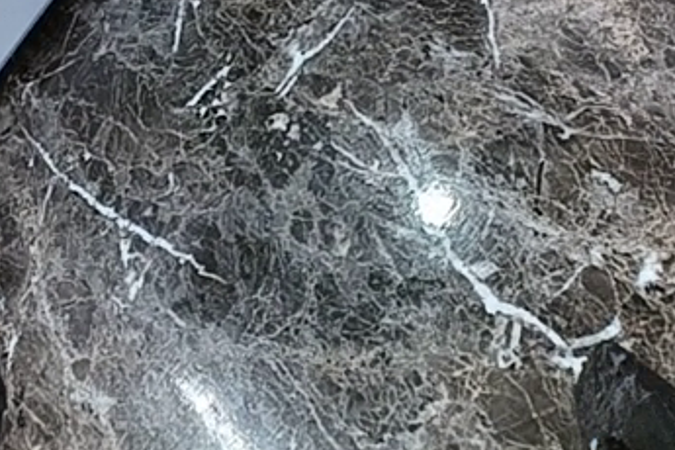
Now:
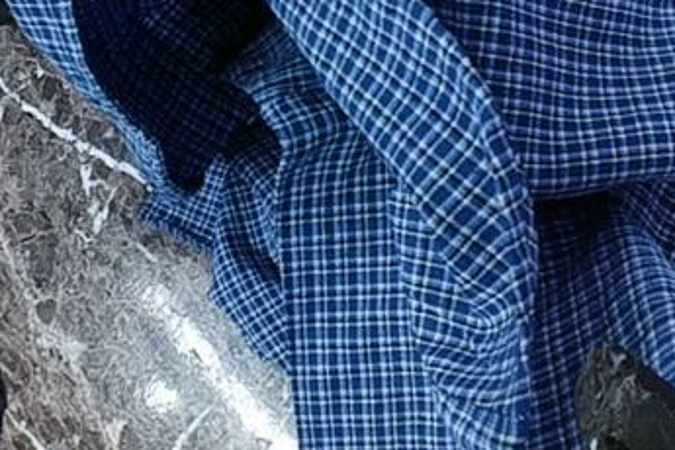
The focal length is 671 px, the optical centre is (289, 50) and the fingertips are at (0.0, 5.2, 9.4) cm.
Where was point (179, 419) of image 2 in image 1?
out of view
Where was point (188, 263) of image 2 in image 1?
[213, 327]
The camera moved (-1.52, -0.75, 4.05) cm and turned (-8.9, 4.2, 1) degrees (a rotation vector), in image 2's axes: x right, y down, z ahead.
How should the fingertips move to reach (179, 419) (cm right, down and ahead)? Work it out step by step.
Match in image 1: out of view, so can't triangulate
Estimated depth ≈ 28.4 cm
Right of the camera ≈ -5.3 cm
Down from the camera ≈ 17.6 cm
From the fingertips = (right, down, depth) - fingertips = (-5.3, 17.6, 28.4) - (0.0, 5.2, 9.4) = (-5.3, 12.4, 19.0) cm
Between the fingers? no
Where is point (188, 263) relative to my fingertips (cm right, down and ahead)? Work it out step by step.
Match in image 1: (213, 327)
Lens distortion: too large to triangulate
Estimated depth ≈ 31.6 cm
Right of the camera ≈ -4.9 cm
Down from the camera ≈ 10.5 cm
From the fingertips = (right, down, depth) - fingertips = (-4.9, 10.5, 31.6) - (0.0, 5.2, 9.4) = (-4.9, 5.3, 22.2) cm
Between the fingers? no
